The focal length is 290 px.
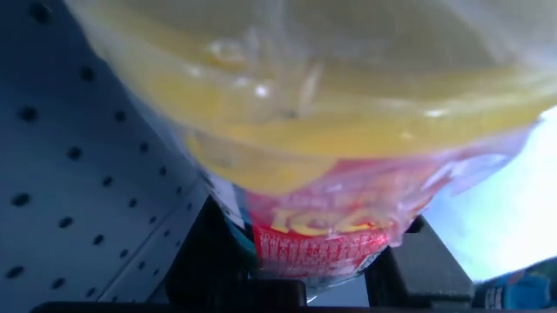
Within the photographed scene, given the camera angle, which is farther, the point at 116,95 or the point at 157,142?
the point at 157,142

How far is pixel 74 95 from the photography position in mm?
108

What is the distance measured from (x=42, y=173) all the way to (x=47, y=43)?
0.049 meters

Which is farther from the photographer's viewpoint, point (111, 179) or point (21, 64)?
point (111, 179)

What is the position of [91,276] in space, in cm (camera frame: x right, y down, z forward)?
(-10.2, 6.3, 15.3)

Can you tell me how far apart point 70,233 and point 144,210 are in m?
0.042

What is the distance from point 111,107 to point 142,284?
0.136m

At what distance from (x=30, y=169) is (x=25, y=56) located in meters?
0.041

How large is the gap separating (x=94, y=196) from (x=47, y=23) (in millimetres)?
76

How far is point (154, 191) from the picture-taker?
0.559 feet

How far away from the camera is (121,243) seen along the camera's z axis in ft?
0.535

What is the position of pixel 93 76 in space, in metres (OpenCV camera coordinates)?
(-0.073, -0.033, 0.112)

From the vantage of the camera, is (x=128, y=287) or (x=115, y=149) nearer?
(x=115, y=149)

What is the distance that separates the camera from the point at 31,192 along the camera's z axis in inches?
4.27

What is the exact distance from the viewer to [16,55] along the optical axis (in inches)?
3.49

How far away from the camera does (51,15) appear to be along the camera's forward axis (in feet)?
0.304

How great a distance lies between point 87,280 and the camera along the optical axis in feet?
0.496

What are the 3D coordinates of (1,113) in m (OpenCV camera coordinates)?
(-0.090, -0.015, 0.091)

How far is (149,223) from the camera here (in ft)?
0.588

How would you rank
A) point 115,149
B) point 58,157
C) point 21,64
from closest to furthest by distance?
1. point 21,64
2. point 58,157
3. point 115,149

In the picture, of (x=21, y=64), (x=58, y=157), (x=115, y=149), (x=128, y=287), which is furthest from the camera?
(x=128, y=287)

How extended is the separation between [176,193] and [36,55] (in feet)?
0.374

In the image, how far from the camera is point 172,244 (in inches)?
8.42
